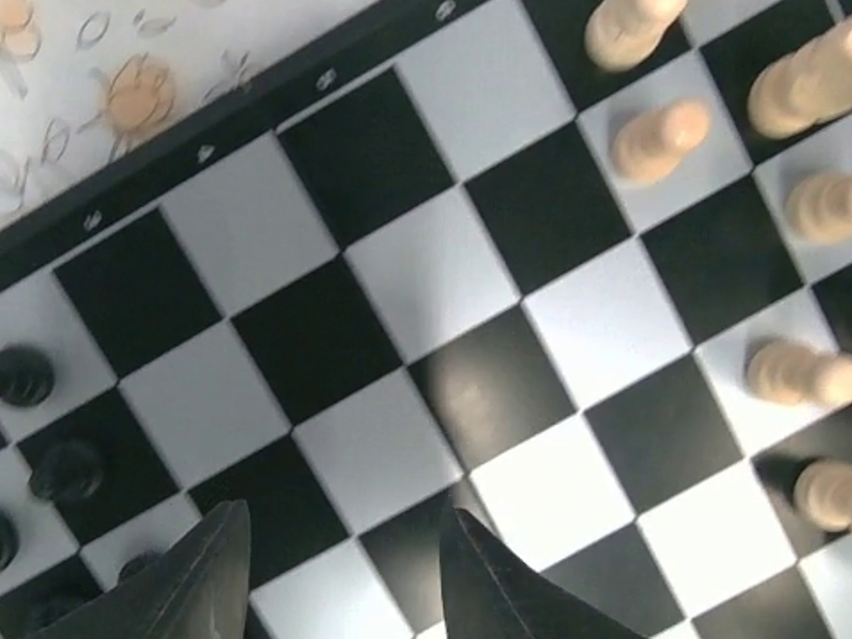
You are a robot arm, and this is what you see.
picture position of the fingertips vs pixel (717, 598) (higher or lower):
Higher.
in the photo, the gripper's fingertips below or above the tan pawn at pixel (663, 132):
Below.
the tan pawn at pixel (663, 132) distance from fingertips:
10.3 centimetres.
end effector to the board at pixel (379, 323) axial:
5.8 centimetres.
